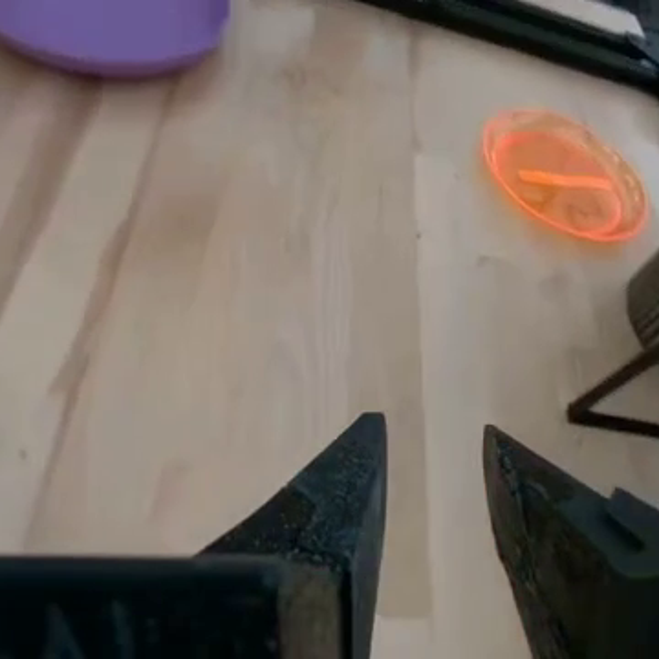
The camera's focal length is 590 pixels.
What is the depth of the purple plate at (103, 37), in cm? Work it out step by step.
Real size ≈ 14.6 cm
Edges: (0, 38), (220, 38)
Size in the image = 220 - 0 = 220 px
Distance from the camera = focal length * real size / size in the image = 590 * 14.6 / 220 = 39.2 cm
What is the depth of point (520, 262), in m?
0.44
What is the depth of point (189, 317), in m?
0.34
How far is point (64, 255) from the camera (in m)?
0.33
